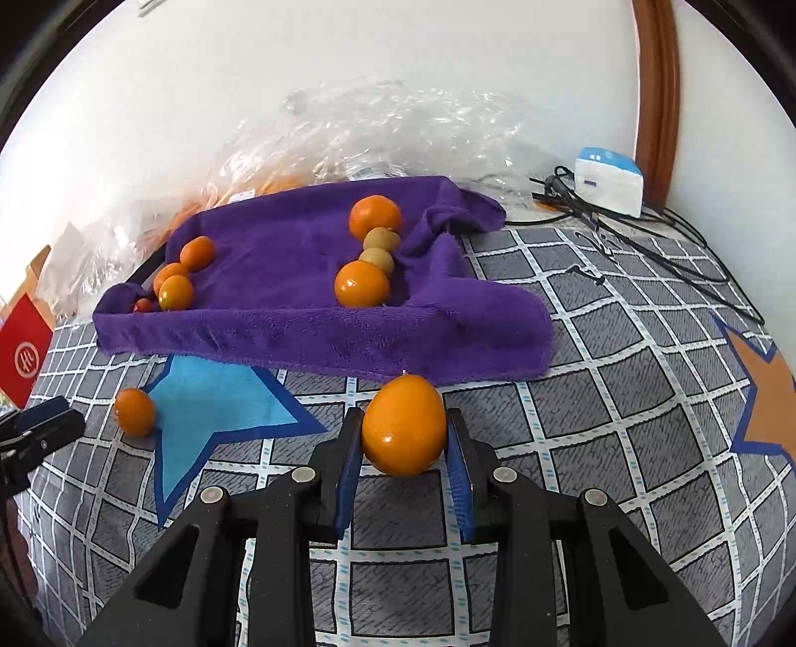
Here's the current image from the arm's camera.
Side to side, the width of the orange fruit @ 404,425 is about 30 millimetres.
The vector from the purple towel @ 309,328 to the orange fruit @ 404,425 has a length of 72 millimetres.
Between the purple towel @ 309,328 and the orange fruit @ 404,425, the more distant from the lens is the purple towel.
